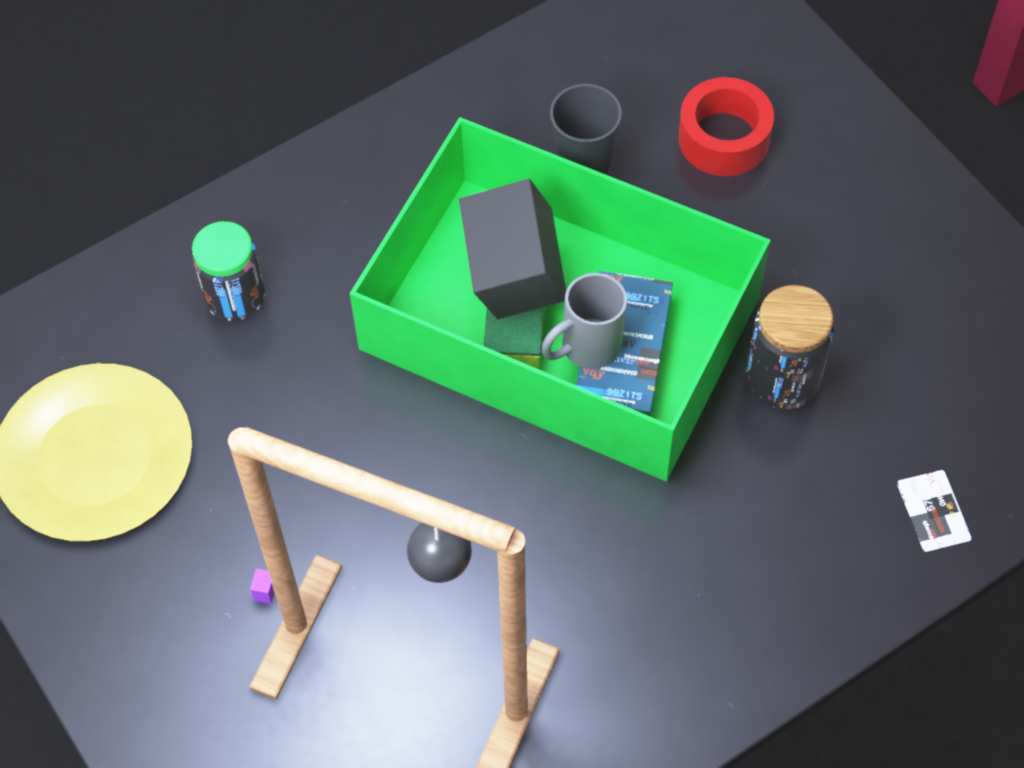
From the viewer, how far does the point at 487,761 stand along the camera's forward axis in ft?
6.420

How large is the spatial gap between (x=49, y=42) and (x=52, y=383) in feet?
4.337

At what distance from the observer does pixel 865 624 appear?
80.12 inches

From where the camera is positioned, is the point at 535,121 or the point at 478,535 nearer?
the point at 478,535

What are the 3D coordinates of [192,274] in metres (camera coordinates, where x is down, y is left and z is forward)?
(-0.127, 0.370, 2.255)

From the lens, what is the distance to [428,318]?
221.8 cm

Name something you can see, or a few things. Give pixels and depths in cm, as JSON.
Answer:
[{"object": "card", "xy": [934, 511], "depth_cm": 209.6}, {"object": "jar", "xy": [228, 271], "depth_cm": 213.3}]

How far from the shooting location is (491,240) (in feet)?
6.909

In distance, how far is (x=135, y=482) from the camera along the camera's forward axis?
6.961ft

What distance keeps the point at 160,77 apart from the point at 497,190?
1.334 m

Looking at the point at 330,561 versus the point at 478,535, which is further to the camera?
the point at 330,561

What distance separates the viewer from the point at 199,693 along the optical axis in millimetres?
2008

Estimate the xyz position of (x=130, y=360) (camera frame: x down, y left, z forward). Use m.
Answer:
(-0.027, 0.431, 2.200)

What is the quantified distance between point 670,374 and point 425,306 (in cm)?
29.1

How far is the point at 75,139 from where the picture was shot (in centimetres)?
322.6

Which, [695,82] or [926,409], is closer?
[926,409]

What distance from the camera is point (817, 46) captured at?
7.883 ft

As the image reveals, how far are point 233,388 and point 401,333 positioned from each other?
0.210 metres
